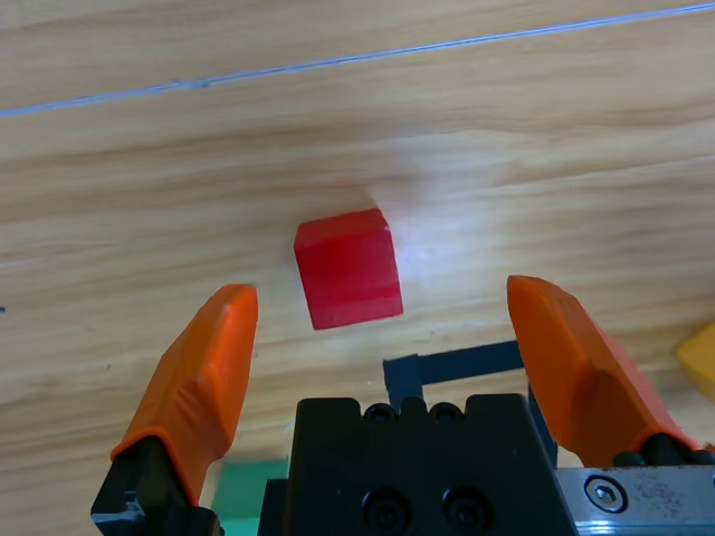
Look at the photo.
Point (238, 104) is 0cm above the tabletop.
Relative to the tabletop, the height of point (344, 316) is 4cm.
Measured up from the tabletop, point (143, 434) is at 14cm.
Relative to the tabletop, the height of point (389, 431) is 15cm.
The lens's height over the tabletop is 21cm.
